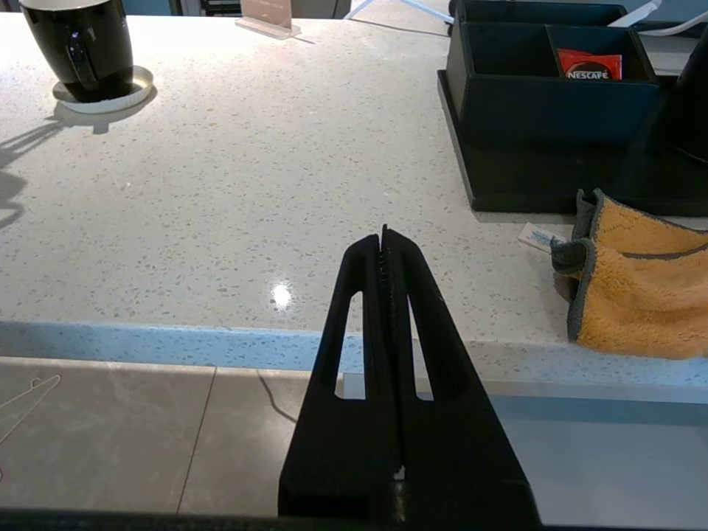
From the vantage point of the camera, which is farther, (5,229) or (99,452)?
(99,452)

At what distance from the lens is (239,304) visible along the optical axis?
0.30 m

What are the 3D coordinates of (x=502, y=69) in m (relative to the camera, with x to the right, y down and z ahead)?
(0.148, -0.196, 0.480)

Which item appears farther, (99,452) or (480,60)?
(99,452)

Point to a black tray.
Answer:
(532, 188)

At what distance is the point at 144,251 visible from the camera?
1.091 ft

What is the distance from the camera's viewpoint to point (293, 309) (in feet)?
0.99

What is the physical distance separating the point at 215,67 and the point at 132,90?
95mm

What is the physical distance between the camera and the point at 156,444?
1116 mm

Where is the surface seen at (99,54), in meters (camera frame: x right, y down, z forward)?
(-0.248, -0.205, 0.456)

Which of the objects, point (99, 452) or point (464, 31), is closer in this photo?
point (464, 31)

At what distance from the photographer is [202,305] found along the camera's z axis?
30.0 centimetres

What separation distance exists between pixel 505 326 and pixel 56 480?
1.17 metres

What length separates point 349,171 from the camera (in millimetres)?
403

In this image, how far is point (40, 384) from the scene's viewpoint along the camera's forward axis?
1212 mm

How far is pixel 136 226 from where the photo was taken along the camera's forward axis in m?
0.35

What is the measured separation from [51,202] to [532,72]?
0.45 meters

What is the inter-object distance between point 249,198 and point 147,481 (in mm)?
955
